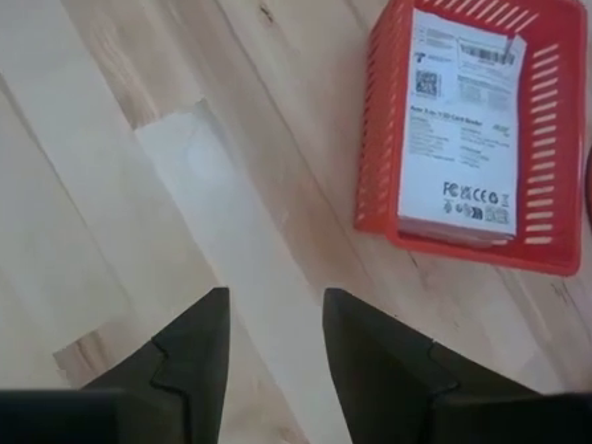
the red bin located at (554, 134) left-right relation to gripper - Right
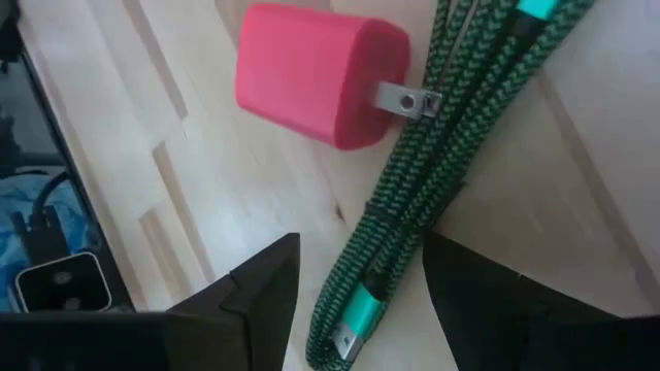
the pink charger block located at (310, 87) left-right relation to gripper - Left
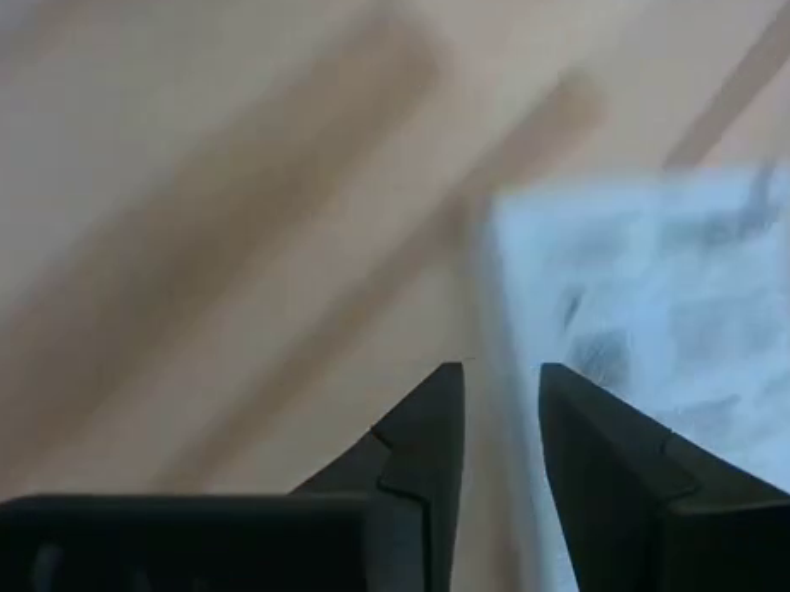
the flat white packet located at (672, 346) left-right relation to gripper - Right
